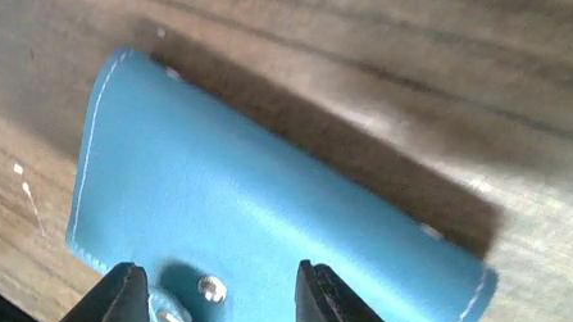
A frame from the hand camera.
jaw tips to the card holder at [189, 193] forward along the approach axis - 4 cm
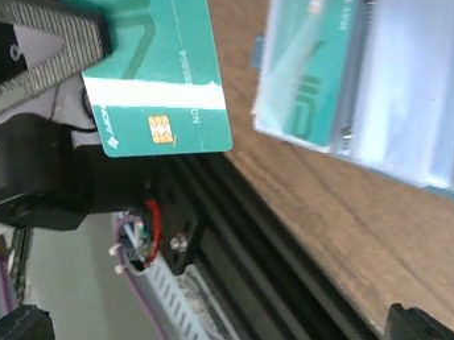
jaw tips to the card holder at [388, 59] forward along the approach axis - 17 cm
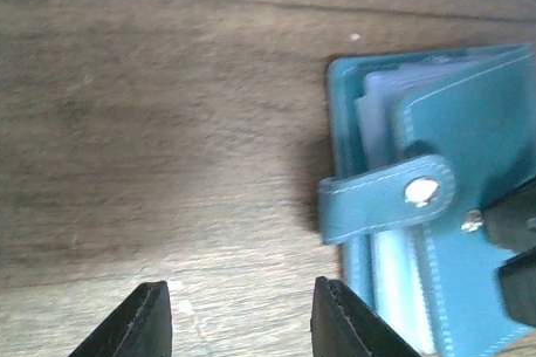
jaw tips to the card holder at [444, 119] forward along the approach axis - 6 cm
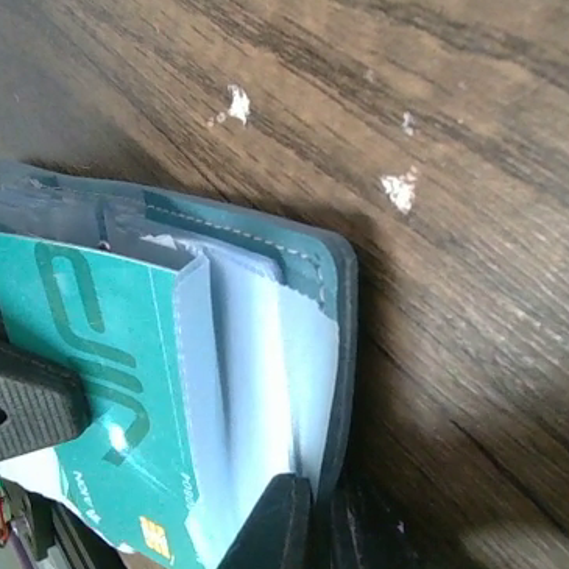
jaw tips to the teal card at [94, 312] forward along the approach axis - 3 cm
